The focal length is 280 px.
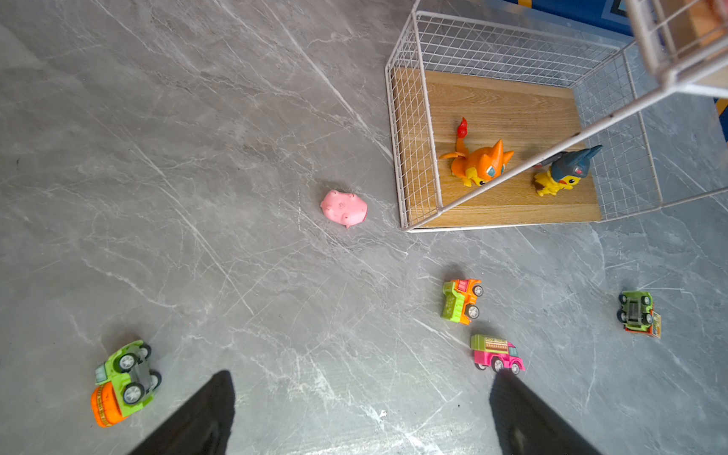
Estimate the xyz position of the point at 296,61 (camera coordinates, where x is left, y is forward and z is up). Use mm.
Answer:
(78, 330, 180)

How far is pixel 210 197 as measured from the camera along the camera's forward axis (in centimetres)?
27.9

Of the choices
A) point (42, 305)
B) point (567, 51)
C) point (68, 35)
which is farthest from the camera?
point (567, 51)

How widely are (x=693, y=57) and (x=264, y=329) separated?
30.5 centimetres

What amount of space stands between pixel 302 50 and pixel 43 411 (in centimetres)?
38.8

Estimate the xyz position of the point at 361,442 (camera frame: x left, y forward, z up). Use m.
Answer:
(0.002, 0.276, -0.193)

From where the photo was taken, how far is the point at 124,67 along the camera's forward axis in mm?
280

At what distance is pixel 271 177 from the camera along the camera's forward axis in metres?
0.298

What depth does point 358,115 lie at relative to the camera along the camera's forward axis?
1.110 ft

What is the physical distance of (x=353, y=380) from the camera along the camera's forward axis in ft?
0.931

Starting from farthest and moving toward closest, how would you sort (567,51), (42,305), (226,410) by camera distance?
(567,51) > (42,305) > (226,410)

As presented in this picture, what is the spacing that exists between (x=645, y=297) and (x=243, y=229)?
0.499 m

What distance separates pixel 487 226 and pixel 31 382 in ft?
1.458

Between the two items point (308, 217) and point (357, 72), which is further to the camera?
point (357, 72)

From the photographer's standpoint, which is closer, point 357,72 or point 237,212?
point 237,212

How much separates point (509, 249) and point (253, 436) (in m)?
0.334

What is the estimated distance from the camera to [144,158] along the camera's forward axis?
27.0 cm

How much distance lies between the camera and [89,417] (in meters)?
0.227

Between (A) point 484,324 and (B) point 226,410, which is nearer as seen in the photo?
(B) point 226,410

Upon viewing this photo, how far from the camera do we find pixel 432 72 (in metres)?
0.365

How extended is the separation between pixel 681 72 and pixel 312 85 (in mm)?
306

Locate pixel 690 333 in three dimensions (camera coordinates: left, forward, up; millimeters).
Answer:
(-479, 418, -145)

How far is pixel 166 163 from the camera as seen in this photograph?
274 millimetres
